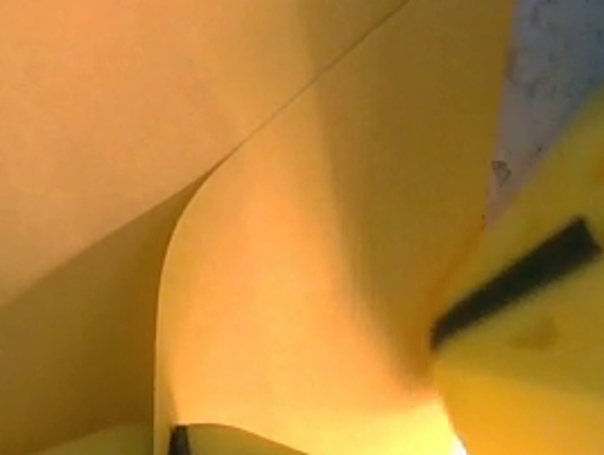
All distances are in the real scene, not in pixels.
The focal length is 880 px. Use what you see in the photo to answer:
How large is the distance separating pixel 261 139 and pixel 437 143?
2.5 centimetres

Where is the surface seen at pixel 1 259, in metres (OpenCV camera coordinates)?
(-0.029, 0.003, 0.082)

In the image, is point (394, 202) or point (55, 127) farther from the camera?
point (394, 202)

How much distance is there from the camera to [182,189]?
9.1cm

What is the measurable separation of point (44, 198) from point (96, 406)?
2.3 centimetres

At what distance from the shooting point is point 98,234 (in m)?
0.087

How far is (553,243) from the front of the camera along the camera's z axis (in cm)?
9.5

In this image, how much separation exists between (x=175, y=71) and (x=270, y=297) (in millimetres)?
28

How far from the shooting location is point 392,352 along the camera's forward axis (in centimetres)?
11.1

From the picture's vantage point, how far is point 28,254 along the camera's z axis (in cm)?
8.3

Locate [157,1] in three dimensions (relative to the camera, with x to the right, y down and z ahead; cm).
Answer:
(-1.4, -2.3, 8.6)

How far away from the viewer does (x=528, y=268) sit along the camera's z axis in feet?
0.313

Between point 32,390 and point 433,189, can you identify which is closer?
point 32,390

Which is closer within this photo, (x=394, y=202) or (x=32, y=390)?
(x=32, y=390)

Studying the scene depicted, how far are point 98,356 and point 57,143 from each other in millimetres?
22

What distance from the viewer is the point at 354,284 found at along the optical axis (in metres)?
0.106

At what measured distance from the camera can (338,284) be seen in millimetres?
104

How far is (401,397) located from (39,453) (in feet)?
0.161

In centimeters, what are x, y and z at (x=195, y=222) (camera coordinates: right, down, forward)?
(-1.1, -0.1, 9.3)

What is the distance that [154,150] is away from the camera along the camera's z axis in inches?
3.49
